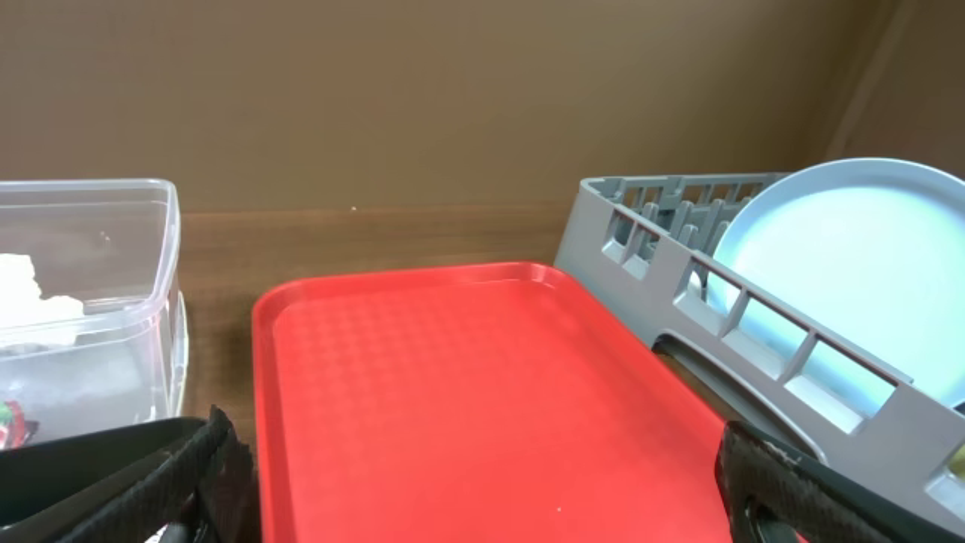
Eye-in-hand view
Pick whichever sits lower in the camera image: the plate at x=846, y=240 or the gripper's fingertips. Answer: the gripper's fingertips
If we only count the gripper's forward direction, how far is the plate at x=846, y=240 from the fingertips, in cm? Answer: 29.5cm
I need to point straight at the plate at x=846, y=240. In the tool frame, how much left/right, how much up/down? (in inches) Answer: right 11.6in, down 3.0in
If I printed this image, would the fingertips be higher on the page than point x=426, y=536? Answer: yes
